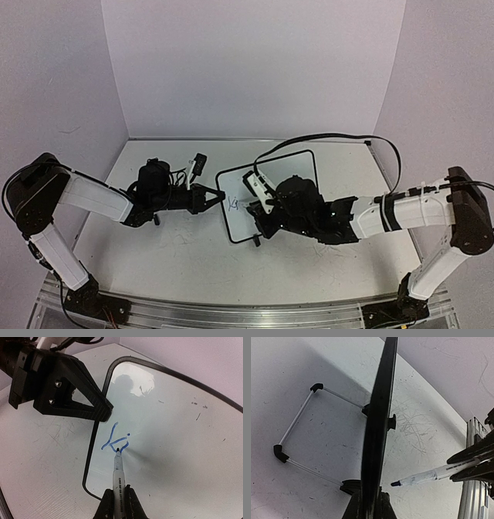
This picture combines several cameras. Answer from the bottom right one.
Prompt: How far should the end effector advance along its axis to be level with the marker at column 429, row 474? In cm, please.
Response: Approx. 3.4 centimeters.

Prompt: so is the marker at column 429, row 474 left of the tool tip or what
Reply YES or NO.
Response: NO

